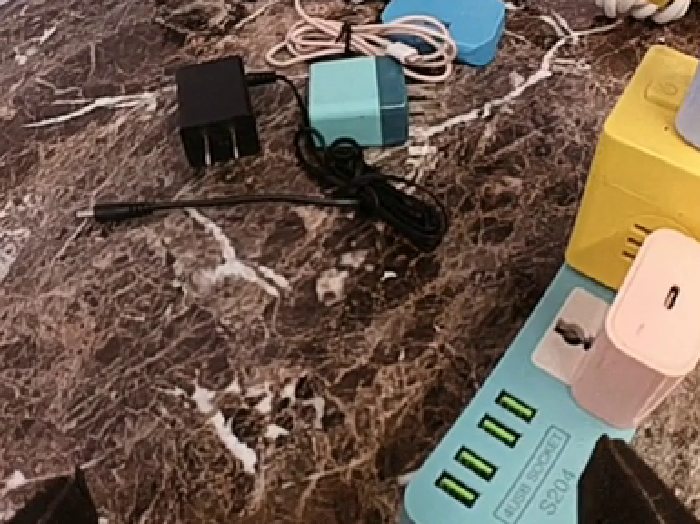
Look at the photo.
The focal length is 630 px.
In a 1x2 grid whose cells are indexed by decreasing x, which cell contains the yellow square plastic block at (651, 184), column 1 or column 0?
column 0
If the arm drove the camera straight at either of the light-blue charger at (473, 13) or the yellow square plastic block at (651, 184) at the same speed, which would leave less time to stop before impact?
the yellow square plastic block
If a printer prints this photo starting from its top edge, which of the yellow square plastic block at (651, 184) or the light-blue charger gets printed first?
the light-blue charger
